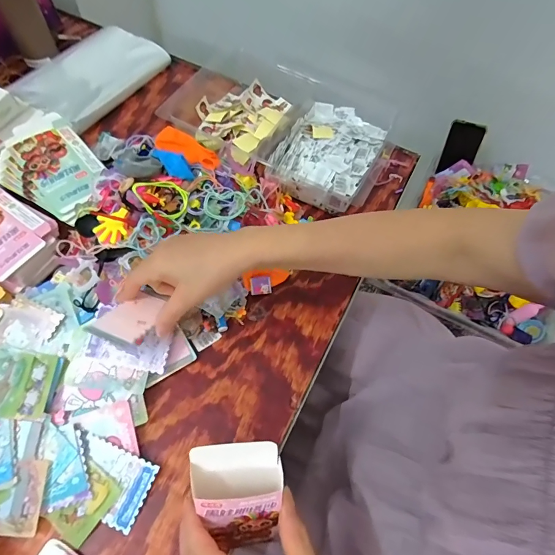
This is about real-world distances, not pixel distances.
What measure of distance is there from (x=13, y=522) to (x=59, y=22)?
818mm

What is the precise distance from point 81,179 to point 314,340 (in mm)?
366

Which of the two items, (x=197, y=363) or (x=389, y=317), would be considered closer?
(x=197, y=363)

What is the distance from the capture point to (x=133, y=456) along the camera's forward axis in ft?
1.21

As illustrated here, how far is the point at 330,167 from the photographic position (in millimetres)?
527

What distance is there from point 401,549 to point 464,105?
3.749 ft

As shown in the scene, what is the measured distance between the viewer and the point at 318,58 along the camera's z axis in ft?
3.29

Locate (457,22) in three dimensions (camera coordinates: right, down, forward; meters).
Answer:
(0.364, -0.514, 0.756)

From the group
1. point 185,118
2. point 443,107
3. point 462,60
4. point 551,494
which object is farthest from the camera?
point 443,107

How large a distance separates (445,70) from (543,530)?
1027 millimetres

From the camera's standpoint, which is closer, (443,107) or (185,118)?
(185,118)

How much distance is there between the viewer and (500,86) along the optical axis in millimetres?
987

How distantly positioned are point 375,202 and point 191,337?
329 mm

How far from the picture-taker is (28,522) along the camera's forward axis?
0.34 metres

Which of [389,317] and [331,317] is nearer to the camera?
[331,317]

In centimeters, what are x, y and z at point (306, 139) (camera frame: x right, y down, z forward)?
(4.4, -20.9, 56.9)

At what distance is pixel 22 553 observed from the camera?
34.2cm

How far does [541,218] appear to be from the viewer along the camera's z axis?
0.29 meters

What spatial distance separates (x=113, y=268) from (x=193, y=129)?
0.721 ft

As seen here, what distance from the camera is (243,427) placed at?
0.40m

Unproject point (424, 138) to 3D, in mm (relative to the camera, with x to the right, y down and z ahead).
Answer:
(494, -465, 1255)

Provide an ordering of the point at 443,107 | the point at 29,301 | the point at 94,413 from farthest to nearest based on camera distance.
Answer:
the point at 443,107 > the point at 29,301 > the point at 94,413

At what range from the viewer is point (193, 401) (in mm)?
409
